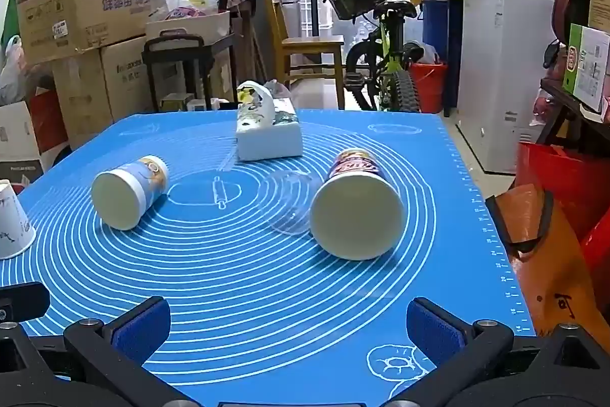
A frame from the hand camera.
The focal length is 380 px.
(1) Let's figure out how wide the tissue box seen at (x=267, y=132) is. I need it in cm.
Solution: Around 8.5 centimeters.
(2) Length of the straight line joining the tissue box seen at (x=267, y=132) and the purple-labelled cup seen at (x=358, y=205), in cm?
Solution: Around 23.5 centimeters.
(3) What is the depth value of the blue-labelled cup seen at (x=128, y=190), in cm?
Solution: Around 36.5 centimeters.
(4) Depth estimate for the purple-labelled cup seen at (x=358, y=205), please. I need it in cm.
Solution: Around 30.7 centimeters.
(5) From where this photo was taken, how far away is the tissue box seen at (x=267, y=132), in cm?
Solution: Around 50.0 centimeters.
